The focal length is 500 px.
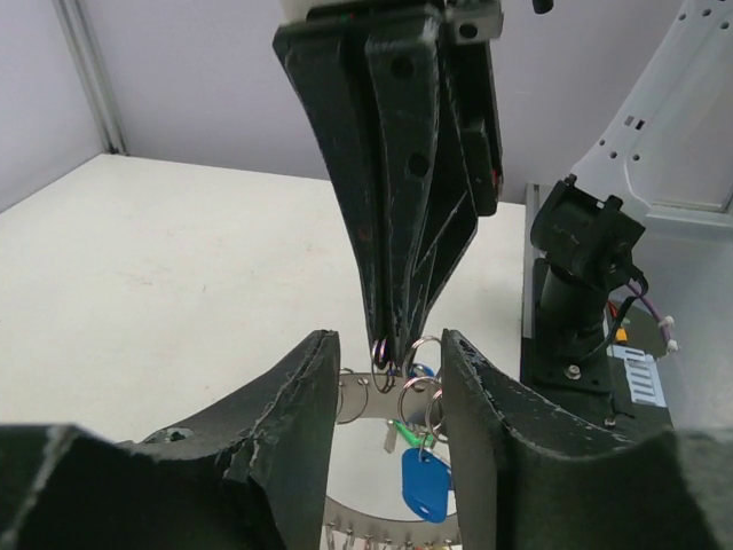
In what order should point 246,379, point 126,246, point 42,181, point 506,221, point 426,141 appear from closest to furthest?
point 426,141, point 246,379, point 126,246, point 506,221, point 42,181

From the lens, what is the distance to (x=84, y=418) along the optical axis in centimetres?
42.4

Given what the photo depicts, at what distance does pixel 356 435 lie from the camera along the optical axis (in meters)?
0.41

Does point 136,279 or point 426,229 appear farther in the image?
point 136,279

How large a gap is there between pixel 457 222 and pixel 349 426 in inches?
9.87

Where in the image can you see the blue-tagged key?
(425, 481)

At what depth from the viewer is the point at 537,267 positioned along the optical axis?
58.7cm

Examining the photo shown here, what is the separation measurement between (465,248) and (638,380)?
0.34 m

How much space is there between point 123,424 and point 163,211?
36.1 cm

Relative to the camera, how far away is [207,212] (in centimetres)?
69.6

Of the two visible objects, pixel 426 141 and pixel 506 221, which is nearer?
pixel 426 141

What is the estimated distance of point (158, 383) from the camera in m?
0.46

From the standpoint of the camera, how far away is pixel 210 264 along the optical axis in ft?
1.97

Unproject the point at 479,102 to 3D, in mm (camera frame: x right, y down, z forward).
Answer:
(45, -69, 198)

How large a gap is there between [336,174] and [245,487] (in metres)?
0.14

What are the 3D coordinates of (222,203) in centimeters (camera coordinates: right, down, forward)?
(-20.2, -10.1, 71.5)

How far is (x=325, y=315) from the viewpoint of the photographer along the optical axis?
524 millimetres

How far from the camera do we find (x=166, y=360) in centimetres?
47.7
